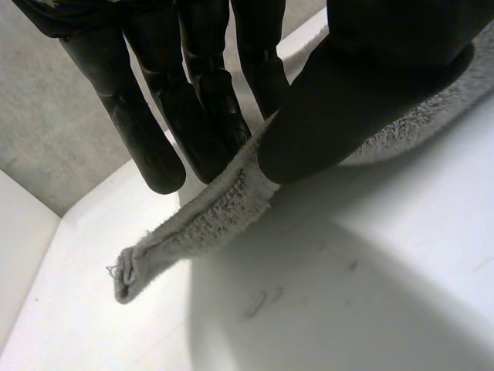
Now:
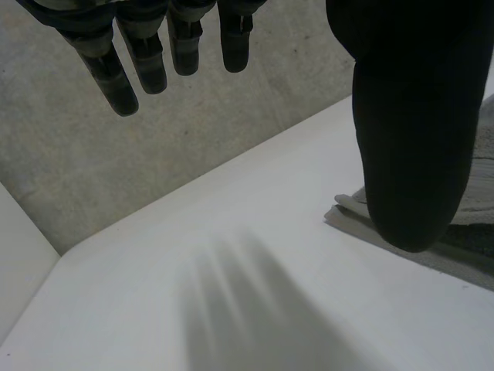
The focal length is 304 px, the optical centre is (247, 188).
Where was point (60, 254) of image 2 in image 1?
[60, 216]
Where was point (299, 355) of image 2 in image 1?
[303, 228]
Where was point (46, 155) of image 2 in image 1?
[19, 118]
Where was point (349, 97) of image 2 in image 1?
[323, 9]
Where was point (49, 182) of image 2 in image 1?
[29, 146]
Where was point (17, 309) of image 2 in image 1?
[32, 265]
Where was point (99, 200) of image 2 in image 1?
[86, 157]
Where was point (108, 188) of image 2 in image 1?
[92, 143]
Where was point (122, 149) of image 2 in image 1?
[97, 100]
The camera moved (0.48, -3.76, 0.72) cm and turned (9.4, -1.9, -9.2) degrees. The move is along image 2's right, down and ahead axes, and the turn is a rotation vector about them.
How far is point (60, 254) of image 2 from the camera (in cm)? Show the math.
In image 1: (60, 216)
Lens distortion: small
Corrected for the turn = (60, 216) rotated by (-9.4, 1.9, 9.2) degrees = (64, 236)
Shift in y = 236 - 254 = -18 px
Pixels from centre = 236 - 188 = 48 px
Depth = (focal length * move down - pixels from centre * move ahead) / shift = (304 * (-3.76) - 48 * 0.72) / (-18) = (-1143.04 - 34.56) / (-18) = -1177.6 / (-18) = 65.4 cm
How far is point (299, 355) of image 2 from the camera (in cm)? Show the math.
In image 1: (303, 228)
Lens distortion: small
Corrected for the turn = (303, 228) rotated by (-9.4, 1.9, 9.2) degrees = (304, 290)
Shift in y = 290 - 355 = -65 px
Pixels from centre = 290 - 188 = 102 px
Depth = (focal length * move down - pixels from centre * move ahead) / shift = (304 * (-3.76) - 102 * 0.72) / (-65) = (-1143.04 - 73.44) / (-65) = -1216.48 / (-65) = 18.7 cm
